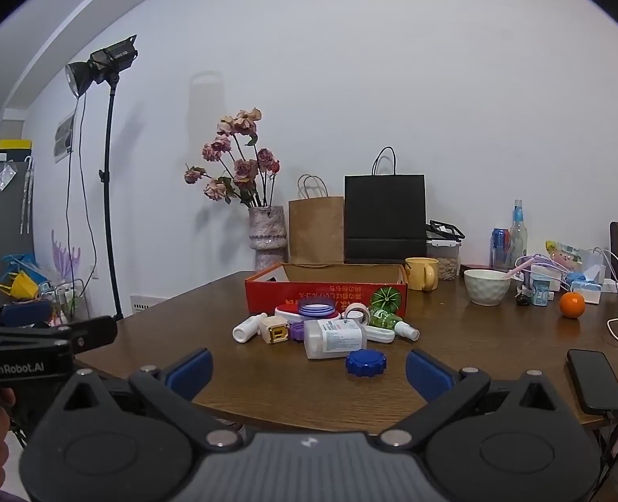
(1) Estimate how far from the lens the surface at (418, 288) is.
Solution: 75.5cm
(2) Tell me the distance between the camera and the surface at (85, 144).
Solution: 146.6cm
(3) How far does the surface at (379, 232) lie from the point of view of this shot?
Solution: 90.2cm
(4) How far away does the surface at (304, 172) sit from the point where this was shot?
Solution: 106.8cm
